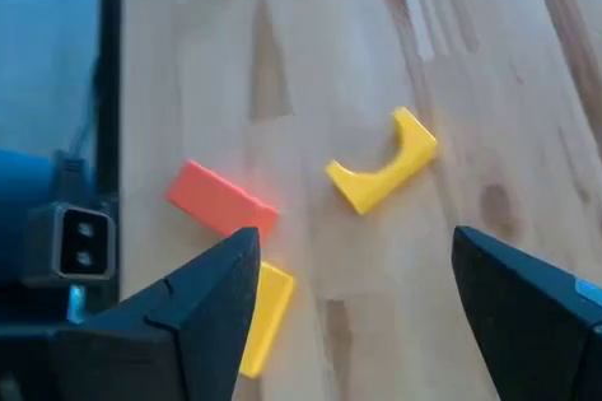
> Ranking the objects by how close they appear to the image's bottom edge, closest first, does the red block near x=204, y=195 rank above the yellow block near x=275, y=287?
no
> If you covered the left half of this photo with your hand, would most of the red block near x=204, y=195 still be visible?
no
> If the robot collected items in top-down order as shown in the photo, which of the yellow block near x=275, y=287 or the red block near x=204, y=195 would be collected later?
the yellow block
